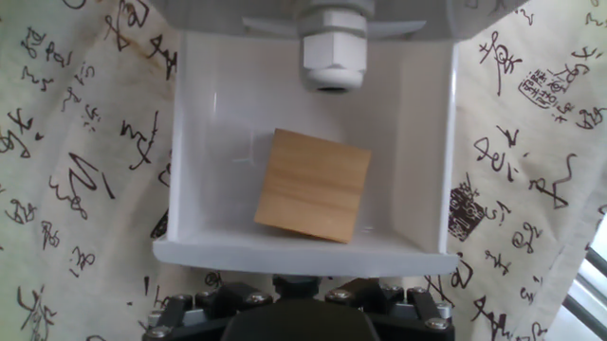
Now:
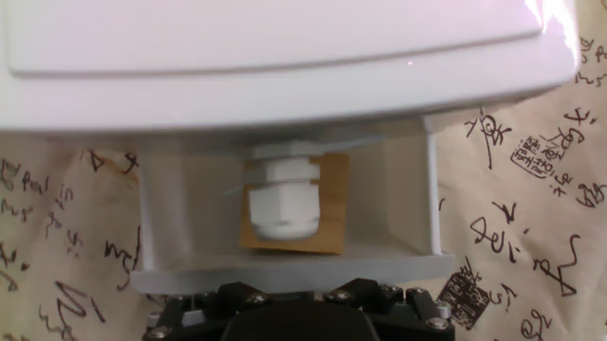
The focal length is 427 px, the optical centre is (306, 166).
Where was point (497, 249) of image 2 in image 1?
[497, 168]
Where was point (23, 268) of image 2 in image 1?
[37, 138]
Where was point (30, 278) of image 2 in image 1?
[44, 148]
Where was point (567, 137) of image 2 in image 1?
[573, 72]
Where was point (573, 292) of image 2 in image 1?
[565, 204]
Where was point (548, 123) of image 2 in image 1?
[556, 59]
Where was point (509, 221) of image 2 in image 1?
[511, 145]
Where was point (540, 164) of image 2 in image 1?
[544, 96]
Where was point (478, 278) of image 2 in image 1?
[476, 194]
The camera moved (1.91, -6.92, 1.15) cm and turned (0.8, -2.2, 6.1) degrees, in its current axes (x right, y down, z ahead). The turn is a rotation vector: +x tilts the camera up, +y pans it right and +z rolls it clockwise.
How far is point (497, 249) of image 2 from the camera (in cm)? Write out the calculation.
Same point in image 1: (497, 168)
Lens distortion: small
Corrected for the turn = (497, 168) rotated by (-0.8, 2.2, -6.1) degrees = (516, 152)
Disparity in y = 152 - 249 = -97 px
Pixels from centre = 152 - 166 = -14 px
Depth = (focal length * move down - pixels from centre * move ahead) / disparity = (427 * (-6.92) - (-14) * 1.15) / (-97) = (-2954.84 - (-16.1)) / (-97) = -2938.74 / (-97) = 30.3 cm
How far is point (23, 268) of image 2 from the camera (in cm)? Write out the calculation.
Same point in image 1: (37, 138)
Lens distortion: small
Corrected for the turn = (37, 138) rotated by (-0.8, 2.2, -6.1) degrees = (58, 172)
Disparity in y = 172 - 268 = -96 px
Pixels from centre = 172 - 166 = 6 px
Depth = (focal length * move down - pixels from centre * move ahead) / disparity = (427 * (-6.92) - 6 * 1.15) / (-96) = (-2954.84 - 6.9) / (-96) = -2961.74 / (-96) = 30.9 cm
